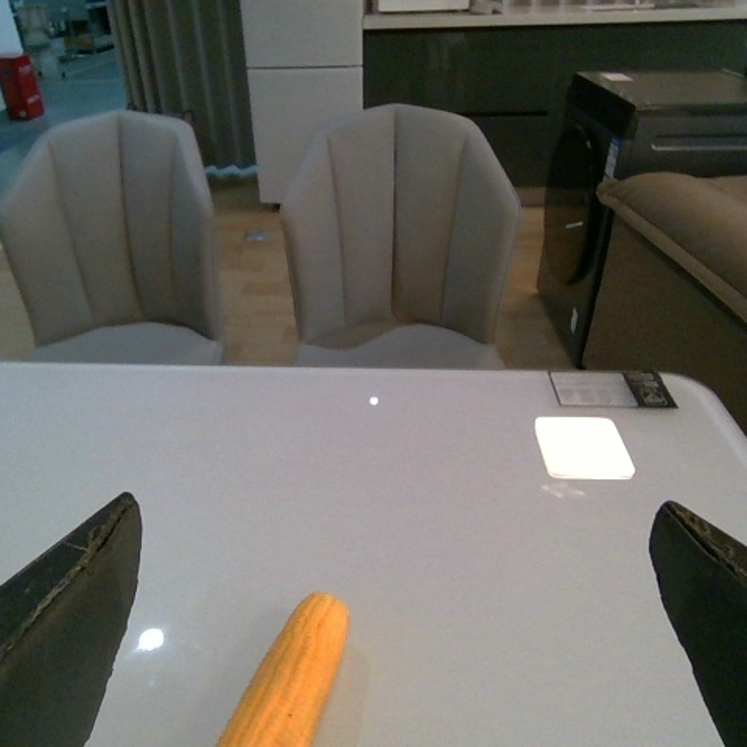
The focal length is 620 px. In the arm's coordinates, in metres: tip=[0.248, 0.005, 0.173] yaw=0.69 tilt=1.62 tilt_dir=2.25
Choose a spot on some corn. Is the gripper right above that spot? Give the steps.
Corn: at (285, 674)
Where the gripper would land: below the picture
Error right in the picture ≈ -0.052 m
Error up in the picture ≈ 0.180 m
Picture right, in the arm's axes = (cos(yaw), sin(yaw)) = (cos(0.69), sin(0.69)) = (0.771, 0.637)
Picture up, in the arm's axes = (-sin(yaw), cos(yaw)) = (-0.637, 0.771)
Move = error right × picture right + error up × picture up = -0.052 × (0.771, 0.637) + 0.180 × (-0.637, 0.771) = (-0.155, 0.106) m
New position = tip + move = (0.248, 0.005) + (-0.155, 0.106) = (0.093, 0.111) m
Distance to move = √((-0.155)² + 0.106²) = 0.188 m
Lined up (within 0.02 m)? 0.188 ≥ 0.02, so no
